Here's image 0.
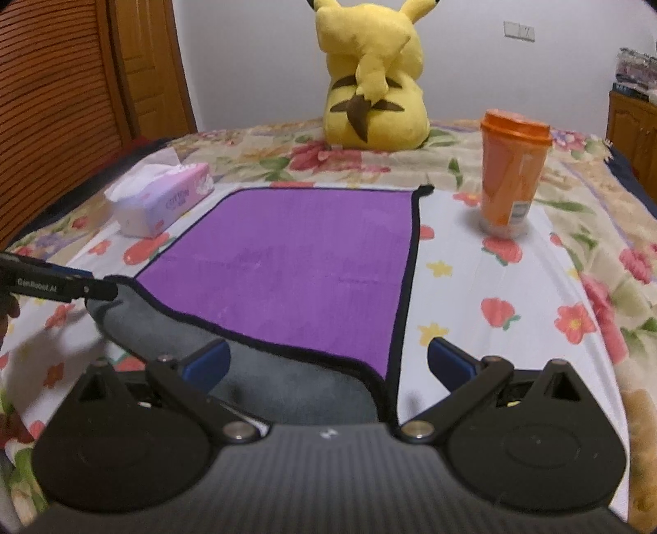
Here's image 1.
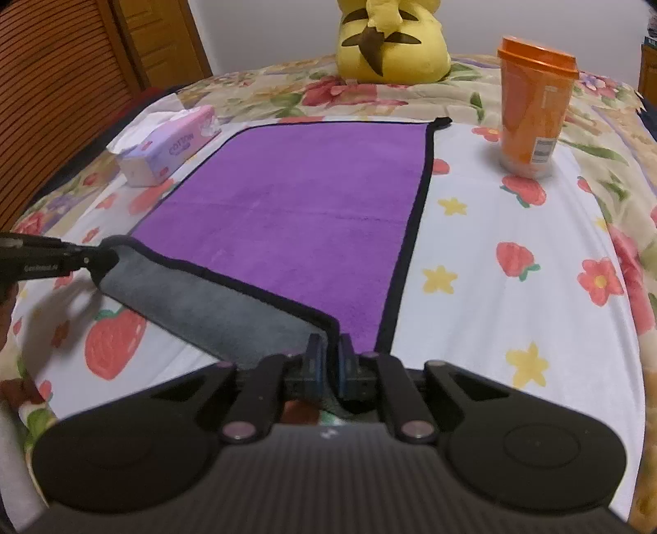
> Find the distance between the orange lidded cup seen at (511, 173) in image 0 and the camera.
254 mm
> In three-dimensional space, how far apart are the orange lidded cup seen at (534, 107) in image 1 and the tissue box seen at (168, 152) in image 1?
441 mm
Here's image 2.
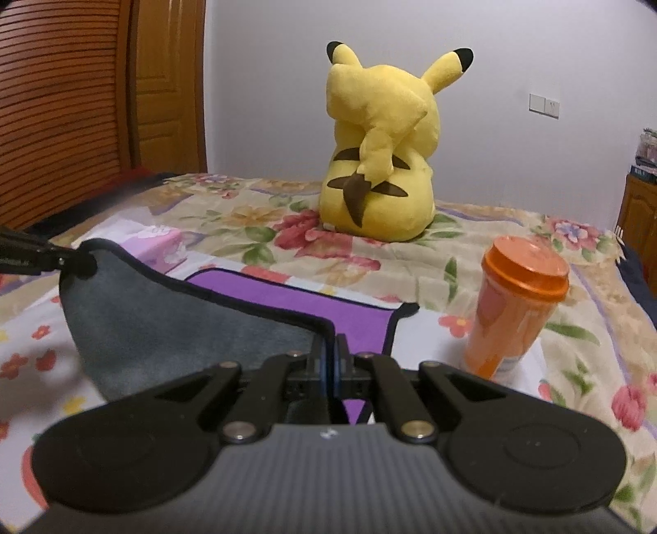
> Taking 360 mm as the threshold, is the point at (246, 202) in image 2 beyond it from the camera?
yes
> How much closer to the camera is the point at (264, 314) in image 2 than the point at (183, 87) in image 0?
1349 mm
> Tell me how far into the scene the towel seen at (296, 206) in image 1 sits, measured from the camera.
264 mm
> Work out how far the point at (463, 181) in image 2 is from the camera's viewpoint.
1400 mm
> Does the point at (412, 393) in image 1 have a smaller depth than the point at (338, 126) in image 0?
yes
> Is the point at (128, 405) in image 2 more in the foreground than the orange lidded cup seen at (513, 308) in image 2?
yes
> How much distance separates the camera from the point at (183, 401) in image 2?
69 mm
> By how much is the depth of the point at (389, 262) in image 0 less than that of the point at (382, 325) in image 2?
52 mm
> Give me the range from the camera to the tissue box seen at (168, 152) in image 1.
363 mm
